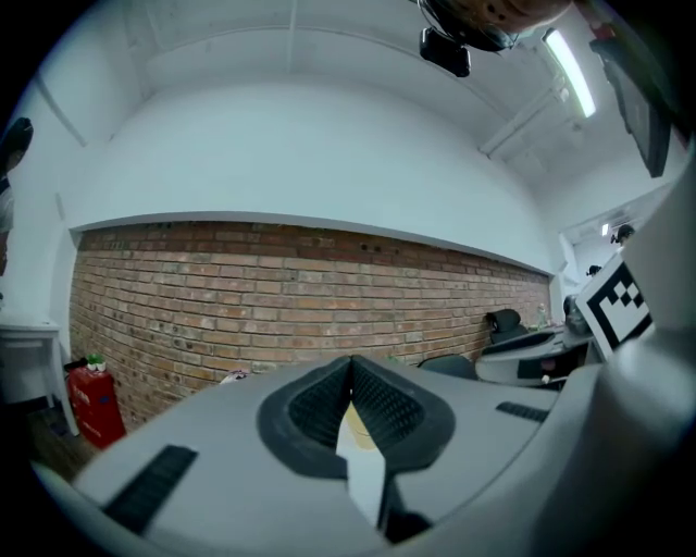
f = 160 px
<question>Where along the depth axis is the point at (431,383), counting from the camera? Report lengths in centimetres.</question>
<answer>About 7 centimetres</answer>
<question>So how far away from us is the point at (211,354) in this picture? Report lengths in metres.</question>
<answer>About 0.54 metres</answer>
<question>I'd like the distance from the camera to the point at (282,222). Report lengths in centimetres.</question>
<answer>About 66 centimetres</answer>
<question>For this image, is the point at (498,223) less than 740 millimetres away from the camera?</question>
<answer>No</answer>
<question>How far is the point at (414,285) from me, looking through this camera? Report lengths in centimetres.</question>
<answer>About 84 centimetres</answer>
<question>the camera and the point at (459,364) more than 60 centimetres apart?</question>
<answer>Yes</answer>
